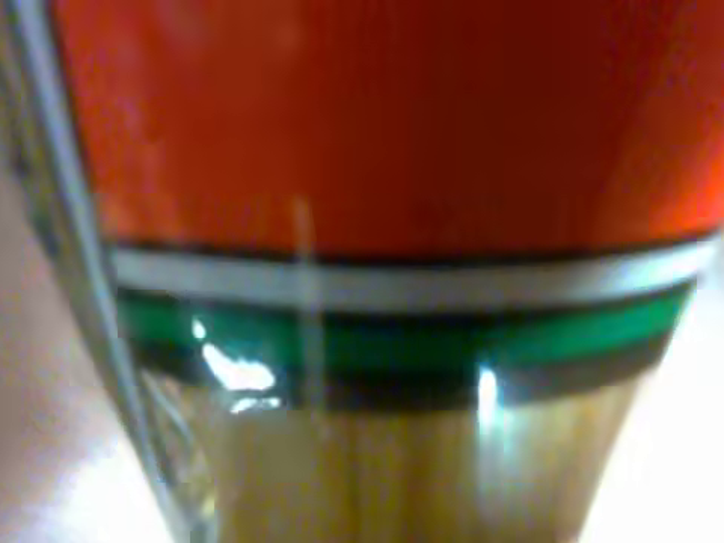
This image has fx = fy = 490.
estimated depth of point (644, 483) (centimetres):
15.1
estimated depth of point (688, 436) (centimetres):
14.5
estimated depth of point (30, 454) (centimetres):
18.7
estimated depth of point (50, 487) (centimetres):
19.0
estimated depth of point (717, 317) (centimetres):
13.4
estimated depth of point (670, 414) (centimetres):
14.4
